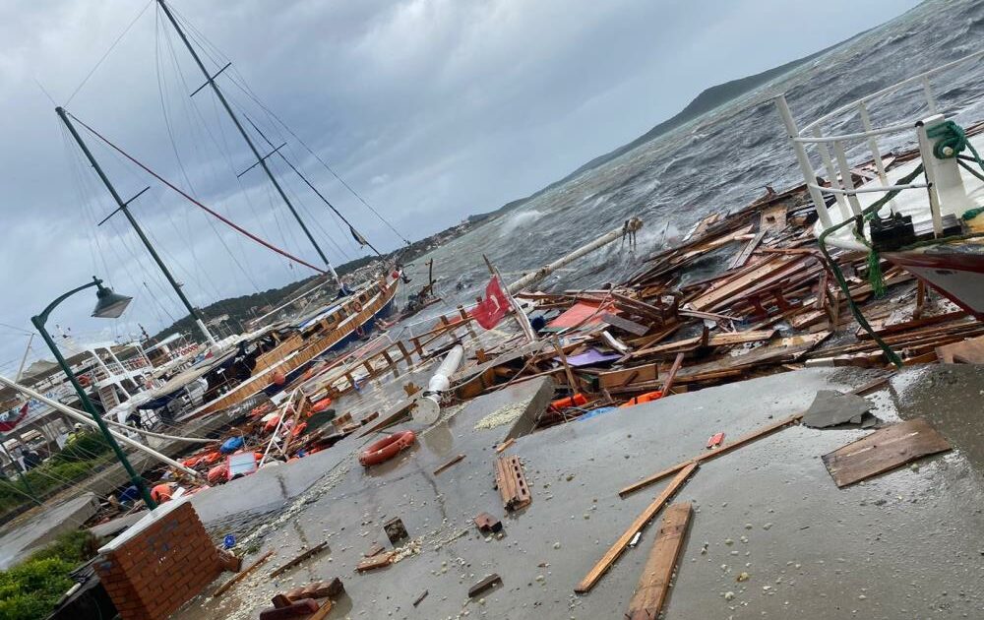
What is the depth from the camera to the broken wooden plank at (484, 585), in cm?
410.9
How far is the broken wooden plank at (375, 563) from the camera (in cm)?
509.8
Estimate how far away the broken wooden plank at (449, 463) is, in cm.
663.9
